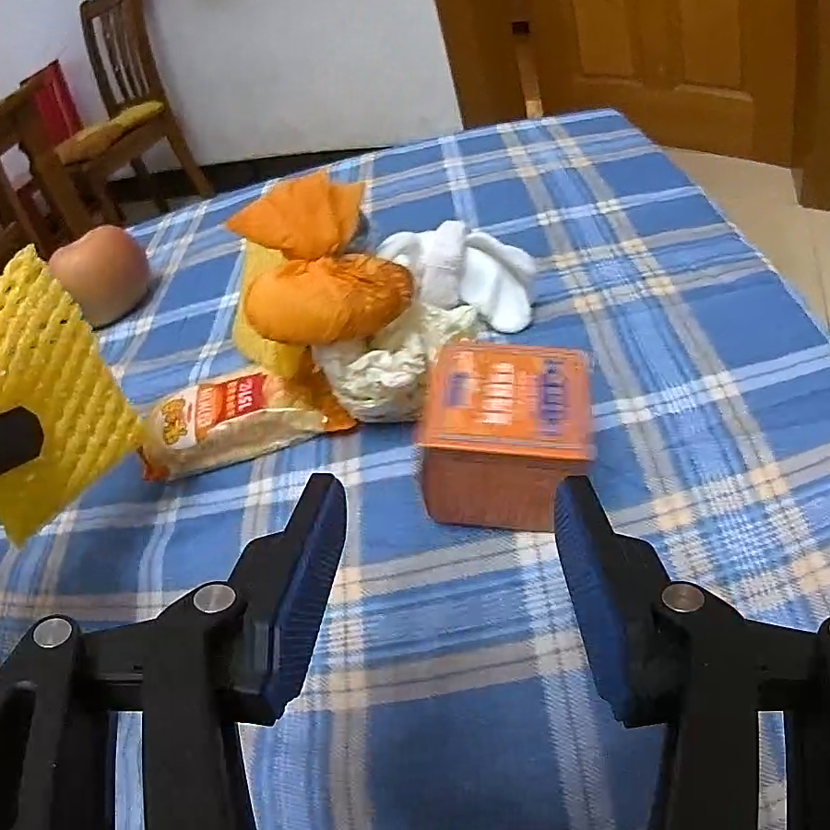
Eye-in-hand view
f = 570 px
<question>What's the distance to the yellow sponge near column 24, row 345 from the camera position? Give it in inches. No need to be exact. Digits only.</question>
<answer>6</answer>
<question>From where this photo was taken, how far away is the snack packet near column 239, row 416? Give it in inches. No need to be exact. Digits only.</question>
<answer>9</answer>
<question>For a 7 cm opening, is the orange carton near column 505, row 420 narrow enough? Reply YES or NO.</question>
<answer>YES</answer>
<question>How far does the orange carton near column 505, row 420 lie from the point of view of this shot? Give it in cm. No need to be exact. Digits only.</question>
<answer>16</answer>
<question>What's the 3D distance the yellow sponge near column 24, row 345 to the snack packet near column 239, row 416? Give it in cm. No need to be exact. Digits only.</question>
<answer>9</answer>
